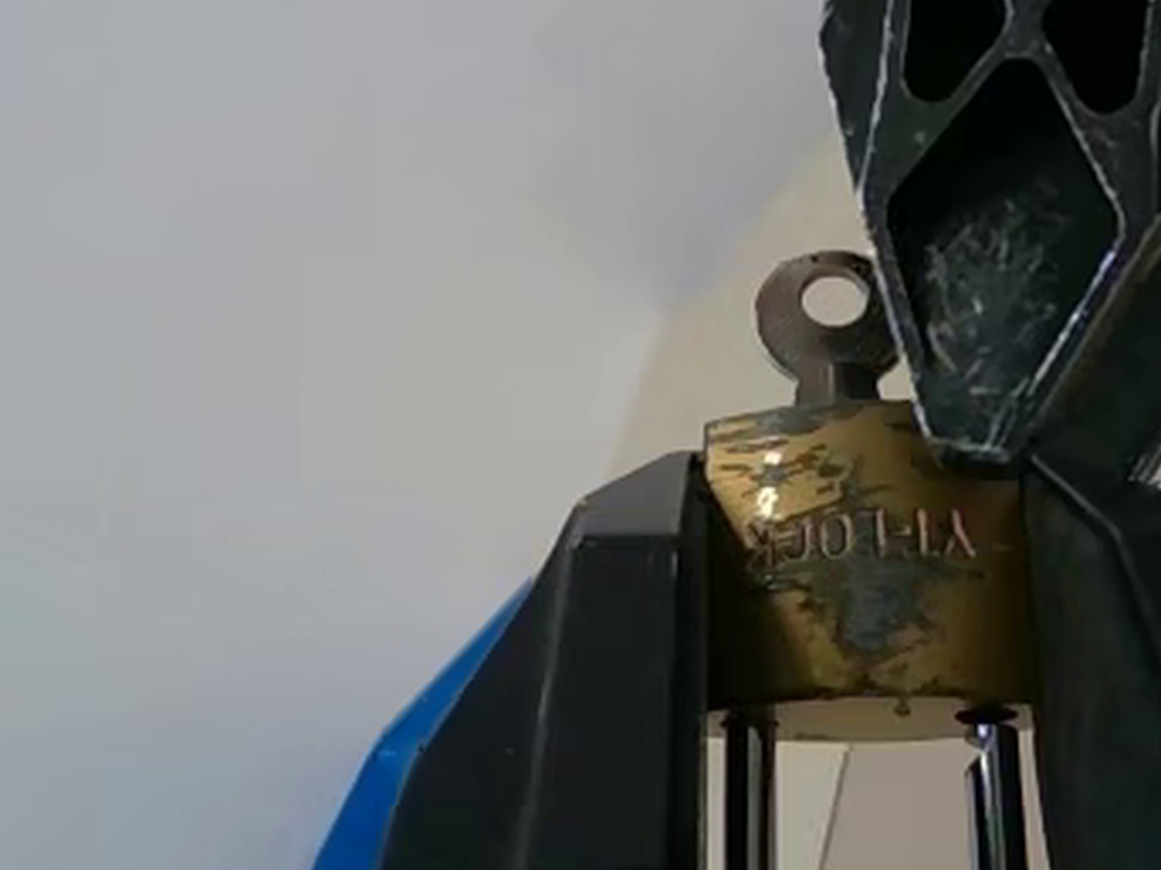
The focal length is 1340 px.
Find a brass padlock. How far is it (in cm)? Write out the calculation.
Location: (871, 570)
Endpoints: (720, 501), (1017, 493)
Size in the image = √((1017 − 720)² + (501 − 493)²) = 297 px
Real size ≈ 2.0 cm
Distance from the camera = focal length × real size / size in the image = 1340 × 2.0 / 297 = 9.0 cm
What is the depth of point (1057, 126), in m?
0.085
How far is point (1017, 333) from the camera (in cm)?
9.0
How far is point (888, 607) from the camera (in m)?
0.087
